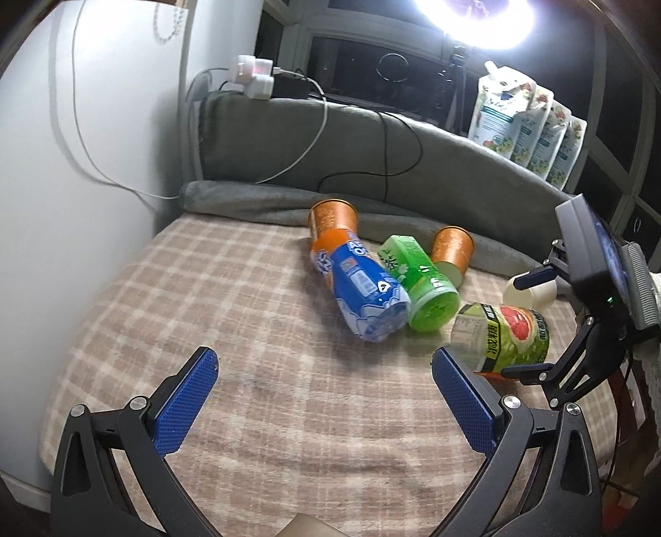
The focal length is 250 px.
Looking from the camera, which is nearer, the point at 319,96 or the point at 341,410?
the point at 341,410

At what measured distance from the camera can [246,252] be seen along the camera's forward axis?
12.95 inches

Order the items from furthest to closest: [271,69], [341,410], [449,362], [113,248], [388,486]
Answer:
[271,69]
[113,248]
[341,410]
[388,486]
[449,362]

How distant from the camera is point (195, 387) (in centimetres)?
8.4

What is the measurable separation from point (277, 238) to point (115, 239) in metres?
0.258

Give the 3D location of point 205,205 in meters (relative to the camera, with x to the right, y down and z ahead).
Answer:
(-0.194, -0.112, 0.368)

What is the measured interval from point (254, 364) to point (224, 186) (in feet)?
0.972

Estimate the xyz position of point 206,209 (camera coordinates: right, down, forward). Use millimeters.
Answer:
(-194, -106, 372)

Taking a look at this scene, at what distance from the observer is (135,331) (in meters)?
0.206

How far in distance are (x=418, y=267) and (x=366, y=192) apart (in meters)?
0.182

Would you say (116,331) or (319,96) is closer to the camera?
(116,331)

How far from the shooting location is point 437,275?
0.838 ft

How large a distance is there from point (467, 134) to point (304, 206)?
1.380 feet

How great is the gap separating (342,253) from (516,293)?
0.883ft

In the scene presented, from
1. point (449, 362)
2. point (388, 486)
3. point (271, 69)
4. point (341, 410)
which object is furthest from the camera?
point (271, 69)

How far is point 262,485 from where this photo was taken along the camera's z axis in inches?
5.21

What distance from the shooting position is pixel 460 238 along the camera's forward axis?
1.098ft

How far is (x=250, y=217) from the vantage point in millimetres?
382

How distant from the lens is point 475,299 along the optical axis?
0.335m

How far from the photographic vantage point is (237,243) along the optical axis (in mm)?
343

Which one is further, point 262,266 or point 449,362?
point 262,266

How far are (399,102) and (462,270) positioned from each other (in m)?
0.966

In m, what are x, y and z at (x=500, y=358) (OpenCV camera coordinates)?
(0.159, 0.076, 0.184)
